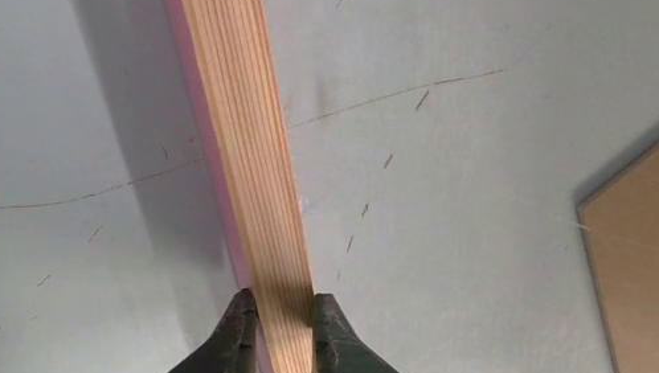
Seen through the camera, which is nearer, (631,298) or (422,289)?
(422,289)

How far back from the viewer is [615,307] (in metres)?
0.24

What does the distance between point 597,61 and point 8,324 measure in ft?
0.62

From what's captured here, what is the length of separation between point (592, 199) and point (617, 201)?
13 millimetres

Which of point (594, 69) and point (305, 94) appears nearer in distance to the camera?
point (305, 94)

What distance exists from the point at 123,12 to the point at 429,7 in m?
0.08

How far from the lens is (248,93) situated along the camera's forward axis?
0.12 metres

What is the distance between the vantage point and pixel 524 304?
21.8cm

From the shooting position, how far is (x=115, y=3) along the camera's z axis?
12.1cm

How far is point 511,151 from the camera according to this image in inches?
7.38

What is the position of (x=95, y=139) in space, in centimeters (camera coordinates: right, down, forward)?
(-5.3, -1.1, 12.7)

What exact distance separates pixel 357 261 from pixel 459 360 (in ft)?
0.23

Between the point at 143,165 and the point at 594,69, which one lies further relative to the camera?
the point at 594,69

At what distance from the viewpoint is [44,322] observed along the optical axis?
0.444 feet

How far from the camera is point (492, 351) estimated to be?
0.22 m

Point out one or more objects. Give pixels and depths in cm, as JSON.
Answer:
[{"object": "wood strip", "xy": [240, 115], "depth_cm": 12.0}]

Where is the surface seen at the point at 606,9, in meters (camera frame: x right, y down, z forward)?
(0.085, -0.054, 0.185)

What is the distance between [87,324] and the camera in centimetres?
14.0
